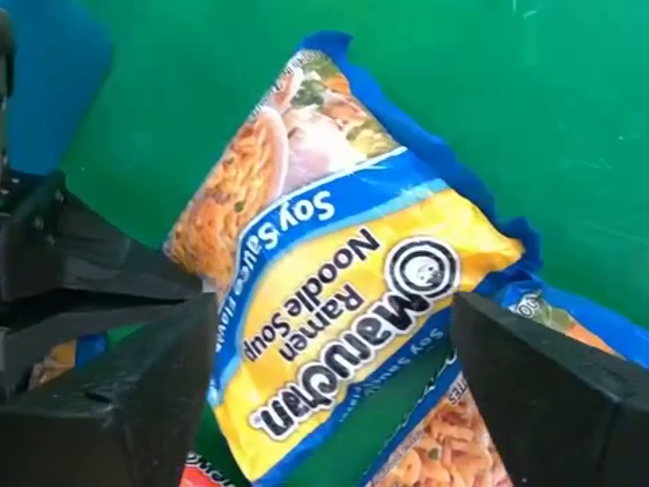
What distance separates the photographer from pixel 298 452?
152 mm

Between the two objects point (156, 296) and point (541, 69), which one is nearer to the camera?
point (541, 69)

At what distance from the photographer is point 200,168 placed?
0.220m

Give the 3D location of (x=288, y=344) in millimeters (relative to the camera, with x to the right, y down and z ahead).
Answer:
(-13, 35, 154)

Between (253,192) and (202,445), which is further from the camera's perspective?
(202,445)

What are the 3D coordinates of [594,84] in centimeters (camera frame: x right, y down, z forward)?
(9.3, -5.5, 15.6)

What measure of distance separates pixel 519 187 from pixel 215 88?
149 millimetres

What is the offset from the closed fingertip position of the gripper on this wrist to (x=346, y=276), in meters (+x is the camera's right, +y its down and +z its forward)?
(0.002, -0.007, 0.039)

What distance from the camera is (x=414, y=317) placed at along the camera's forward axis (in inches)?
5.60

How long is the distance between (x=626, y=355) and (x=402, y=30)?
0.142m

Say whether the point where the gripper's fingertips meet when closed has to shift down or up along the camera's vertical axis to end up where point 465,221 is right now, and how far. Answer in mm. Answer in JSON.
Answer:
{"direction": "up", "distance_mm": 25}

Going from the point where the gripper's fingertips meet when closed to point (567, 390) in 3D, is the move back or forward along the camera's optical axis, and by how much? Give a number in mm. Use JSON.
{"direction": "back", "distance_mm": 39}

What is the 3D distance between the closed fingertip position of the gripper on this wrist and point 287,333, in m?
0.050

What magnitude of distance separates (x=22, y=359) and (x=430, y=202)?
16.5 centimetres

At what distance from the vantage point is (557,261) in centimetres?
15.8

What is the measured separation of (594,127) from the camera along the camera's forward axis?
0.156m

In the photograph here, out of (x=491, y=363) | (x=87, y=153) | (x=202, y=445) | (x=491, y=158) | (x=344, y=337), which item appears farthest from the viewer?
(x=87, y=153)

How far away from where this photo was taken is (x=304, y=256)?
0.154m

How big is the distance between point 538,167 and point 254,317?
116 mm

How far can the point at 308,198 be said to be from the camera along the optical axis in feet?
0.512

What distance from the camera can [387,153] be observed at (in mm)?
152

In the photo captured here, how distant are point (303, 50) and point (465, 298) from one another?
117mm

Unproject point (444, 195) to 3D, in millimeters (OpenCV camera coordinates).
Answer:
(38, -15, 143)

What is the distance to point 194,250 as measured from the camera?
7.36 inches

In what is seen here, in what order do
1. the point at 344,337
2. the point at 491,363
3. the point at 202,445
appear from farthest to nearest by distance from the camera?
the point at 202,445, the point at 344,337, the point at 491,363

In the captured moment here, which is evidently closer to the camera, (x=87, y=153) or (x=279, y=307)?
(x=279, y=307)

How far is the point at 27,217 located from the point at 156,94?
0.110 m
